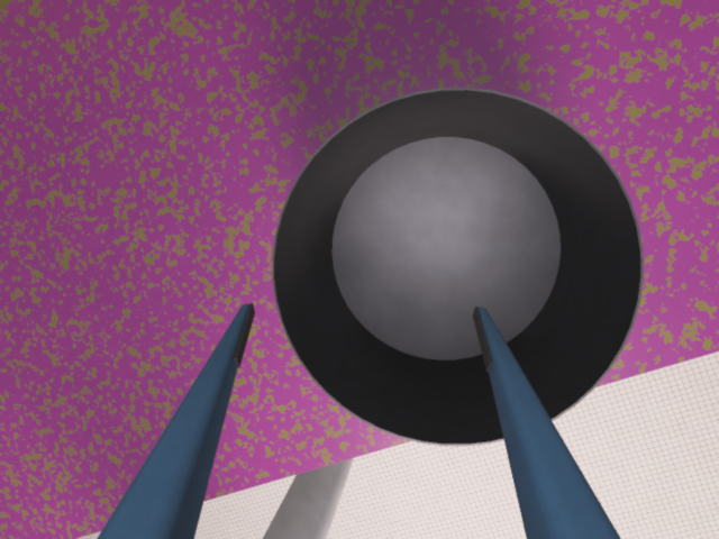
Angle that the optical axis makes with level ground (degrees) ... 77
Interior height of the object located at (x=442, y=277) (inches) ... 5.7
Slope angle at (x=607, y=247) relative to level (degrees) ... 90
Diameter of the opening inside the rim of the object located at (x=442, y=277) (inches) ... 8.1
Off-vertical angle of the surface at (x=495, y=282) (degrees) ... 90
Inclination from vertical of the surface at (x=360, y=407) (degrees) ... 0
